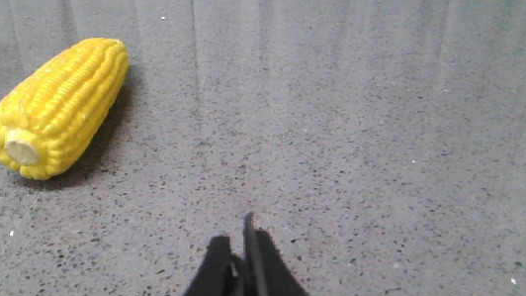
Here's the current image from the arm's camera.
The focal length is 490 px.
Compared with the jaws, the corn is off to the left.
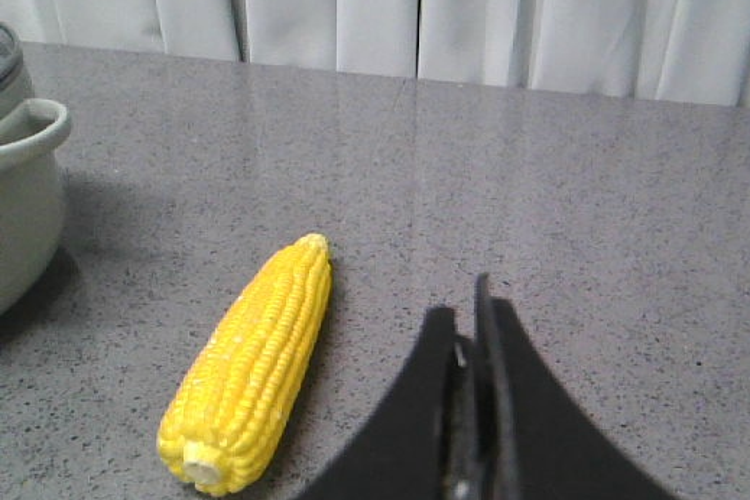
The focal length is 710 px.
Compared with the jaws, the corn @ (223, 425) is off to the left.
